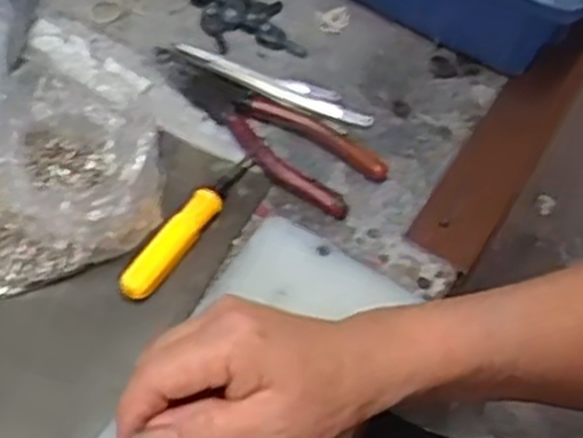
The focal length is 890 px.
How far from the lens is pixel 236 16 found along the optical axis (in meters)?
0.549

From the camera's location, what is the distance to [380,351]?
36.8cm

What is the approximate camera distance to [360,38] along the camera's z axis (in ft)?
1.828

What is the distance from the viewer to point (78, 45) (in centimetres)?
52.7

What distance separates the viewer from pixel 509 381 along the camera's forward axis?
392mm

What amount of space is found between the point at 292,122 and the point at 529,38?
13.8 cm

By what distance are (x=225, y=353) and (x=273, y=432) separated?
0.036 metres

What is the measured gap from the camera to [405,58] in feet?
1.815

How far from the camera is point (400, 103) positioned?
0.535 metres

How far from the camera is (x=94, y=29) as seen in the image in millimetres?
537

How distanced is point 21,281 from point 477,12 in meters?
0.290

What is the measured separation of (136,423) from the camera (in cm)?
34.7

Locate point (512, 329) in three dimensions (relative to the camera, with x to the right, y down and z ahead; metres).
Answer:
(0.093, 0.047, 0.386)

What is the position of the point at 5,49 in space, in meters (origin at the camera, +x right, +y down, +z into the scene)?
(-0.150, -0.088, 0.453)

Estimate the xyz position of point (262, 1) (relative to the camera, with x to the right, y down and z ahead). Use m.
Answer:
(-0.019, -0.139, 0.568)

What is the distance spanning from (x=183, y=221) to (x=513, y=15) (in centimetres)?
21.4

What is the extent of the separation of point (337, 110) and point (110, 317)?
0.183 meters

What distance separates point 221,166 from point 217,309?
14.4cm
